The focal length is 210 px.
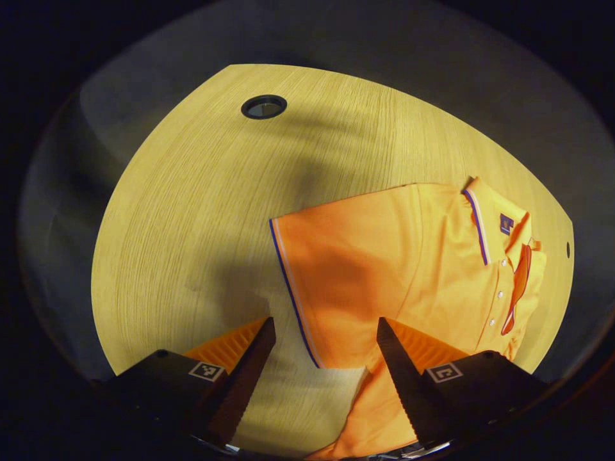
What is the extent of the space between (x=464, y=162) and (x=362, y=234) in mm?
210

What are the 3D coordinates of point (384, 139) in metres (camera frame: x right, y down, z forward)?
(0.086, -0.121, 0.204)

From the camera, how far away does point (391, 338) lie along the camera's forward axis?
0.10m

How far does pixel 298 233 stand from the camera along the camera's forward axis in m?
0.17

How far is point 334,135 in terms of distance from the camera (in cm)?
19.8

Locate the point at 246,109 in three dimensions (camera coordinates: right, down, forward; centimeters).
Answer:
(-7.6, -16.2, 19.6)

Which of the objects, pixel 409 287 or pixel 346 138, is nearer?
pixel 409 287

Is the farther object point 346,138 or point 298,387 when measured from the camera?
point 346,138

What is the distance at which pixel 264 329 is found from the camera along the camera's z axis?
0.12 metres

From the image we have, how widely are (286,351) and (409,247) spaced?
0.15 m

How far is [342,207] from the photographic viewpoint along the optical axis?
17.7 cm

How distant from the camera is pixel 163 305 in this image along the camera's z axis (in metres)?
0.14

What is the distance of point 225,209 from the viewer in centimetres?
16.6

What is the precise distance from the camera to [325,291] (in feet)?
0.52

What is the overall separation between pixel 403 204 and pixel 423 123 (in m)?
0.16

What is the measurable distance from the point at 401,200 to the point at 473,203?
110 millimetres

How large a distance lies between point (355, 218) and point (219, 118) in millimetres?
202

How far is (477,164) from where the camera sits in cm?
21.4

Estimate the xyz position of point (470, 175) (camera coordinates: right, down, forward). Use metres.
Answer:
(0.224, -0.090, 0.209)

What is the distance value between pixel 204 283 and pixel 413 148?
0.894ft
